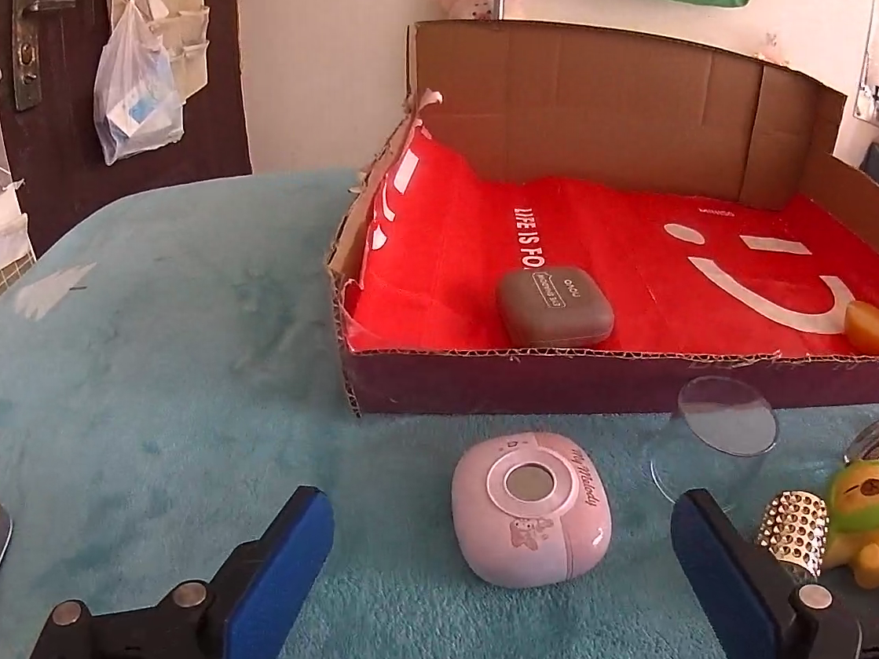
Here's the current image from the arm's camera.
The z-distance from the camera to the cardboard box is 13.1 in.
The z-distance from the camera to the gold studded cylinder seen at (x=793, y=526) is 4.9 in.
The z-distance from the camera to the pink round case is 4.9 in.
